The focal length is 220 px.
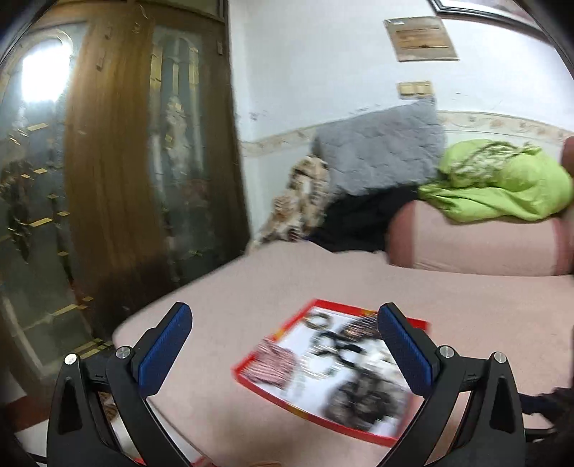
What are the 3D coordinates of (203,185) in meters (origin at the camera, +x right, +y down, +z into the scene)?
(-0.435, -0.292, 1.092)

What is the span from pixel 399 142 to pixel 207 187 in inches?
37.62

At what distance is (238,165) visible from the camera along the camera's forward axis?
4.120 ft

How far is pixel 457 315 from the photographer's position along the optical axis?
36.3cm

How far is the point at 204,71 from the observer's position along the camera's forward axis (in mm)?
939

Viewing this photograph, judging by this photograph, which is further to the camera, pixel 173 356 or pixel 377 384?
pixel 377 384

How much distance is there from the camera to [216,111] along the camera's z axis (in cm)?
107.9

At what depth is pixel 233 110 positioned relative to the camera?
1.16m

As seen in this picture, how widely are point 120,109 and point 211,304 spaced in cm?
90.0

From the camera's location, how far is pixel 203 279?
724mm

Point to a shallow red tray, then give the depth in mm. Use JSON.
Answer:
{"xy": [250, 363], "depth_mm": 309}

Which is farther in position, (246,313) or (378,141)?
(378,141)

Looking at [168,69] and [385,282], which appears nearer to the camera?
[385,282]

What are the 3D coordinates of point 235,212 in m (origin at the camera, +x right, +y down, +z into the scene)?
(-0.298, -0.163, 1.288)

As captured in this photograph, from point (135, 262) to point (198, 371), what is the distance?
2.330 ft

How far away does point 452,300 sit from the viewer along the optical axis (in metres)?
0.42

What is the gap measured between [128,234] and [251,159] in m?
0.84

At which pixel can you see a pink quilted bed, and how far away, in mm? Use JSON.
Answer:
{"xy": [222, 287], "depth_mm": 654}

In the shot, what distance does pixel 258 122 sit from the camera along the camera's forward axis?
1212mm
